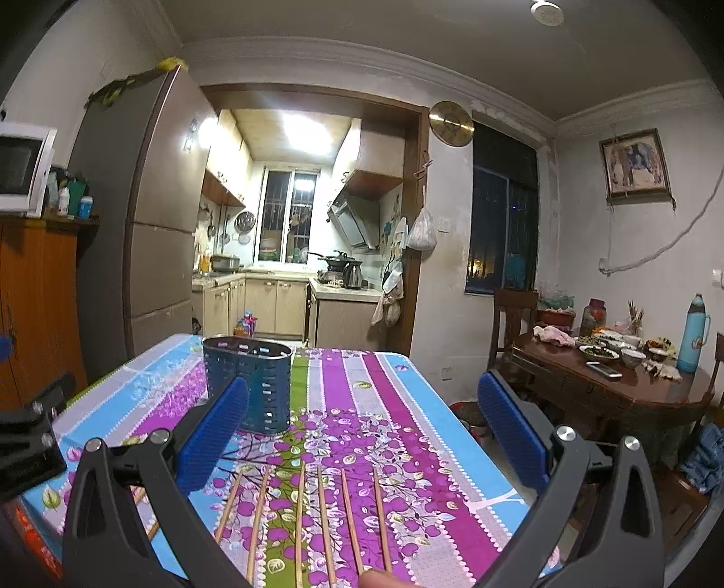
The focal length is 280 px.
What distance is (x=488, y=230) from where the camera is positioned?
73.56 inches

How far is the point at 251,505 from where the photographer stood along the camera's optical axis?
242mm

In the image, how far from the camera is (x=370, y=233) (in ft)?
8.236

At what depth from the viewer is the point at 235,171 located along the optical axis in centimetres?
249.9

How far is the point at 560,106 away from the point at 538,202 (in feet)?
3.132

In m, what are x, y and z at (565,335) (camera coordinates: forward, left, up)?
(1.062, -0.963, -0.173)

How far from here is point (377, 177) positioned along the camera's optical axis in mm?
1921

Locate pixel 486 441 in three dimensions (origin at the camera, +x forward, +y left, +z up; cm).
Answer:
(144.9, -76.3, -89.0)

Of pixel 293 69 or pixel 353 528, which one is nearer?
pixel 353 528

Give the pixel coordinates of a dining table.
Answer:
(625, 380)

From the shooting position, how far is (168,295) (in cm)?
103.4

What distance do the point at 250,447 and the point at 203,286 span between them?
1630 millimetres

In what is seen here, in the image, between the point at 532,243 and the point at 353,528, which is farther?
the point at 532,243

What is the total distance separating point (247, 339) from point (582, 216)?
2446 mm

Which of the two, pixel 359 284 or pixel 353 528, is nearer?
pixel 353 528

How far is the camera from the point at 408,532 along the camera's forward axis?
0.757 ft

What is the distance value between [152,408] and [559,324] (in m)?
2.325

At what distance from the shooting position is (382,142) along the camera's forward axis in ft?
5.895
